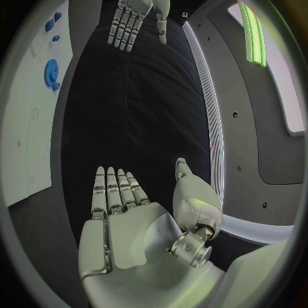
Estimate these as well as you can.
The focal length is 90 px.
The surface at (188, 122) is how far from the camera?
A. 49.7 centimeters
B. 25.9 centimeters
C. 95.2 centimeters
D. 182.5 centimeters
C
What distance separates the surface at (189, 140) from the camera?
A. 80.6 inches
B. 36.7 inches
B
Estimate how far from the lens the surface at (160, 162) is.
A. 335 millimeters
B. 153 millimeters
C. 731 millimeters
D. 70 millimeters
C
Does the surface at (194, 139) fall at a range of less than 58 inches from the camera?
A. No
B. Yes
B
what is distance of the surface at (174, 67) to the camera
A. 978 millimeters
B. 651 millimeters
A
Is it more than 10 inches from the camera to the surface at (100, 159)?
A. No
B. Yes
B
